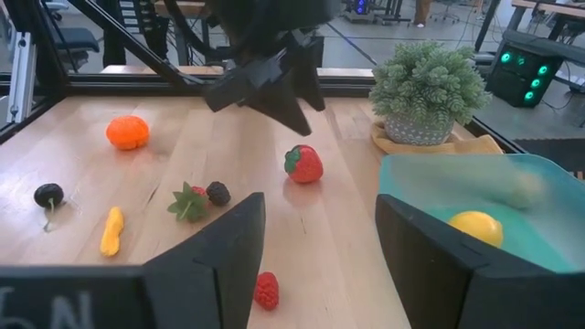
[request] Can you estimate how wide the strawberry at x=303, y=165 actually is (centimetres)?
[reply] 4.1cm.
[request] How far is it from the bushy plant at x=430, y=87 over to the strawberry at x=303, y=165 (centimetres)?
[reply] 18.3cm.
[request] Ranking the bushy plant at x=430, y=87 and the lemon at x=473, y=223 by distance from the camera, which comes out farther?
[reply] The bushy plant.
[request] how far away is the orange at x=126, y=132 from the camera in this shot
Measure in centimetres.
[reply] 39.3cm.
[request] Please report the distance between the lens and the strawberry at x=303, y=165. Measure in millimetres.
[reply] 348mm.
